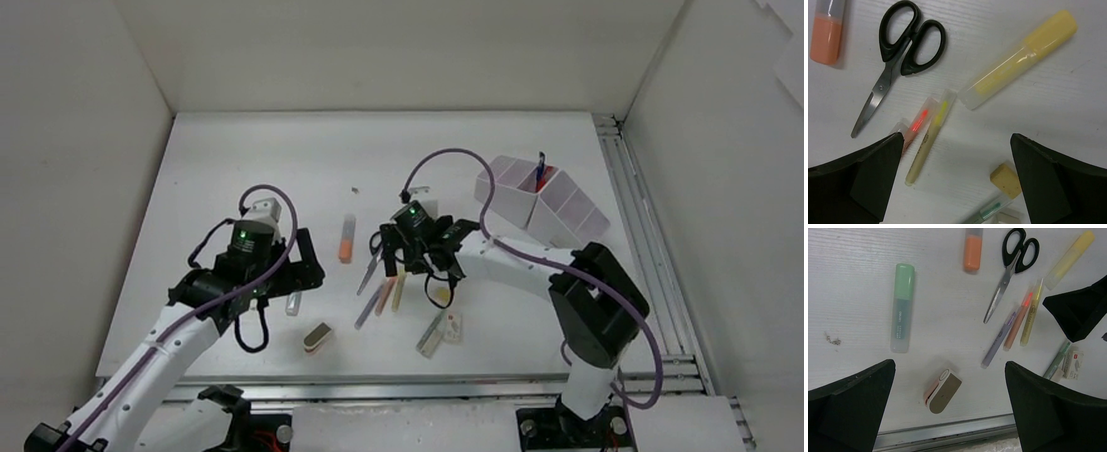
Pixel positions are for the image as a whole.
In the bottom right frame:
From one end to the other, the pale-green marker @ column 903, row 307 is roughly 12 cm.
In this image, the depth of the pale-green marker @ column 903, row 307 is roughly 24 cm.
